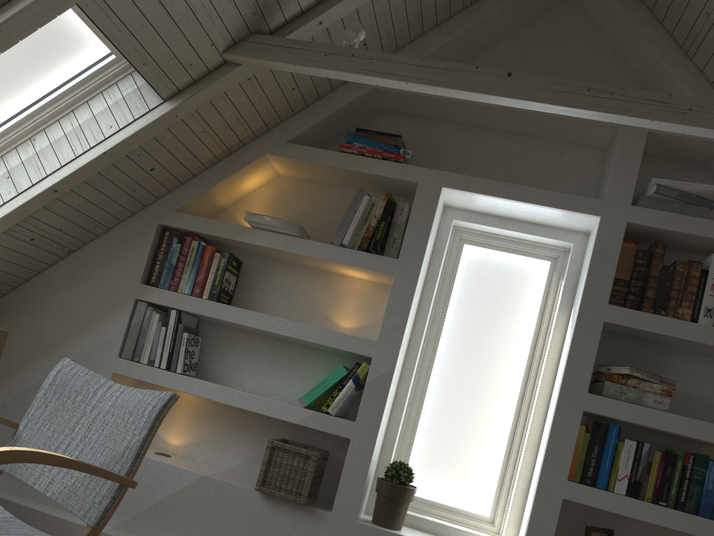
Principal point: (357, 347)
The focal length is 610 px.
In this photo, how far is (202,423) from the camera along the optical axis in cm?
265

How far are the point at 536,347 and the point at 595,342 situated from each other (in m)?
0.34

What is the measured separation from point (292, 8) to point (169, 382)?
4.75 ft

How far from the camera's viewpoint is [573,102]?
5.94ft

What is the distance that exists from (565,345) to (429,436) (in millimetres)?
684

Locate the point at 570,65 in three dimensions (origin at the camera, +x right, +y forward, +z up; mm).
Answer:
(899, 2581, 1188)

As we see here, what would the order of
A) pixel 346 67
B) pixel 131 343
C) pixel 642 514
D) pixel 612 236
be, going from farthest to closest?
1. pixel 131 343
2. pixel 612 236
3. pixel 642 514
4. pixel 346 67

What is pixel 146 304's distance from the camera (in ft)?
8.39

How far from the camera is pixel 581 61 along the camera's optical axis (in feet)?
8.45

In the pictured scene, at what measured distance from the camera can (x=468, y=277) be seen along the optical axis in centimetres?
270

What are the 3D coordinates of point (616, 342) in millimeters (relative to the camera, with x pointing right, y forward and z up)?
(1014, 2401, 21)

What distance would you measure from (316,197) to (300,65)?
760 mm

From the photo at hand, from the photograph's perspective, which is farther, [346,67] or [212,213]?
[212,213]

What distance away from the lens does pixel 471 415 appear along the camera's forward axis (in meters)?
2.62

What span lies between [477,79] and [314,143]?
38.1 inches

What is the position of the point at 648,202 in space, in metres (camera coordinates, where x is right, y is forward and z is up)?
(1.08, 2.27, 0.54)

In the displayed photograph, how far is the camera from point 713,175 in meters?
2.42

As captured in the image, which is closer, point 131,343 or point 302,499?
point 302,499

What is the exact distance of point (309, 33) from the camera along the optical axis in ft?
6.88

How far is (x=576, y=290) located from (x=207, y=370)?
158cm

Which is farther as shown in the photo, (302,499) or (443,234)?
(443,234)

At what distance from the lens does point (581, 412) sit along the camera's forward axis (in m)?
2.20

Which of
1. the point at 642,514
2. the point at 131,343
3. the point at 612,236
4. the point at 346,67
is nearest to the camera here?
the point at 346,67
